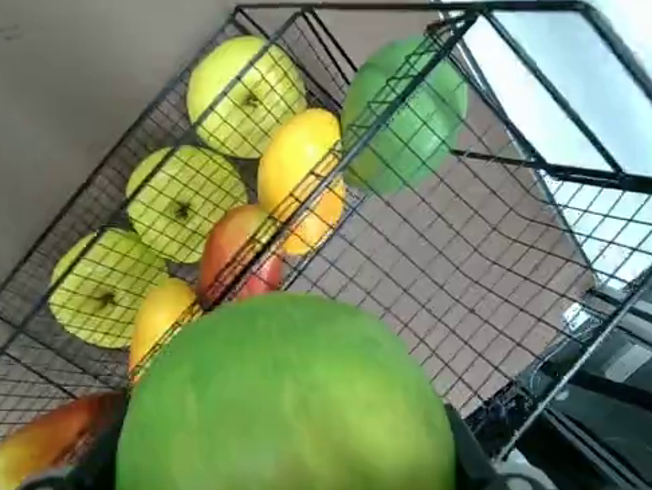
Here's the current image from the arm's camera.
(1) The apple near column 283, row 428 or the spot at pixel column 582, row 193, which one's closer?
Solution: the apple near column 283, row 428
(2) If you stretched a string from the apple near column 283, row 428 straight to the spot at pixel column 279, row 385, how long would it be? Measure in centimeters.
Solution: approximately 0.9cm
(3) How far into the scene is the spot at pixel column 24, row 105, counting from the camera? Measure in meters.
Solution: approximately 0.500m
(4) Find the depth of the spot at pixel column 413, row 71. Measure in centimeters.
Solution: approximately 22.0cm
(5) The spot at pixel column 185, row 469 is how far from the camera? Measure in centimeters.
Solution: approximately 9.8cm
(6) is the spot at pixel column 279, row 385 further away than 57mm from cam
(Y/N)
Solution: Y
